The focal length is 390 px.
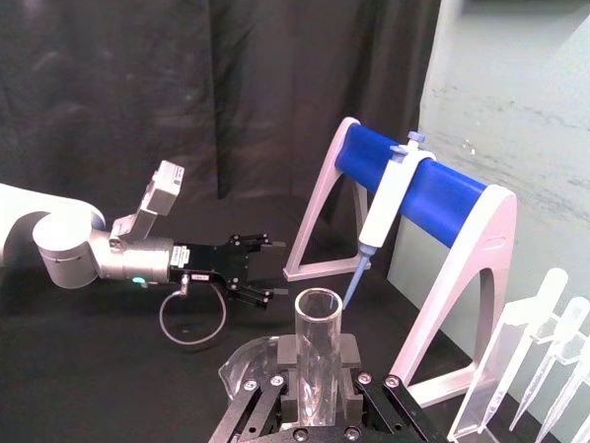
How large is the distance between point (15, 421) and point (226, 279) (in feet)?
0.86

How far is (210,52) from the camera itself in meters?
0.77

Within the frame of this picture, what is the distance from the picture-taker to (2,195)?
44.4 centimetres

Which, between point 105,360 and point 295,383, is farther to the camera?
point 105,360

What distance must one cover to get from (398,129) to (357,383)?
2.878 ft

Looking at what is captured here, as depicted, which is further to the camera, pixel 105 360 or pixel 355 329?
pixel 355 329

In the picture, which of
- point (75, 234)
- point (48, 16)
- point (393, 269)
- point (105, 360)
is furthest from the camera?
point (393, 269)

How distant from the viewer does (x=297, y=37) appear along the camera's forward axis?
0.82 m

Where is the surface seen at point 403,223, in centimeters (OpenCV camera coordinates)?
(30.0, 0.6, 108.6)

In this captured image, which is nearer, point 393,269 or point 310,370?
point 310,370

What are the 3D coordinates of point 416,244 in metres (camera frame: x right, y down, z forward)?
(0.327, 0.061, 1.049)

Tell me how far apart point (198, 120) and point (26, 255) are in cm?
41.2

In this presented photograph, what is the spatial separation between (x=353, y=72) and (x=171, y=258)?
24.66 inches

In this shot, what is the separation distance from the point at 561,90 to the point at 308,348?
739 millimetres

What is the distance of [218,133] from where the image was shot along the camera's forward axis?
86.4 centimetres

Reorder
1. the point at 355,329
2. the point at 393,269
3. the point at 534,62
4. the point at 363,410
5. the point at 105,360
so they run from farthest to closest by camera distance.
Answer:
the point at 393,269 > the point at 534,62 > the point at 355,329 > the point at 105,360 > the point at 363,410

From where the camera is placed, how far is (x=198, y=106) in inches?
31.90

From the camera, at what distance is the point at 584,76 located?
627 mm

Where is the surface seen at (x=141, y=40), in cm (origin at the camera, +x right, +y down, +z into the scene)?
(-28.6, -33.7, 71.5)

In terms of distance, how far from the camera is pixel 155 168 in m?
0.84

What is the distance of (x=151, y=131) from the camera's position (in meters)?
0.80

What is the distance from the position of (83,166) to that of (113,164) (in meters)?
0.06

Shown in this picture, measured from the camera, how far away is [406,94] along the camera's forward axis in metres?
0.90
